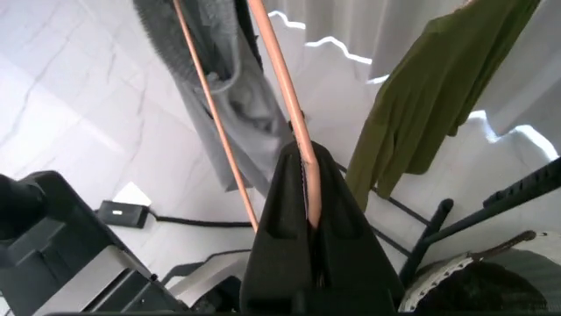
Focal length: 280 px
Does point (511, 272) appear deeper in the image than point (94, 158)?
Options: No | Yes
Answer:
No
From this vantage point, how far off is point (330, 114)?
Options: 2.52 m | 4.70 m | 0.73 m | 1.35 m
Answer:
1.35 m
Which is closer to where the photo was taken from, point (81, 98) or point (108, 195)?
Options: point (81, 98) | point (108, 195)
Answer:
point (108, 195)
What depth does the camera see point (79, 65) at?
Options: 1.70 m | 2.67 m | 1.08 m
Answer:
1.70 m
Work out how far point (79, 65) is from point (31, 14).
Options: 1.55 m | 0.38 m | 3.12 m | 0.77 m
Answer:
0.77 m
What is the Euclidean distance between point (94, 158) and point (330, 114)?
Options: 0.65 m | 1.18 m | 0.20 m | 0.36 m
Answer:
1.18 m
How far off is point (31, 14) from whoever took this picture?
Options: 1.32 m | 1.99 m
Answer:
1.99 m
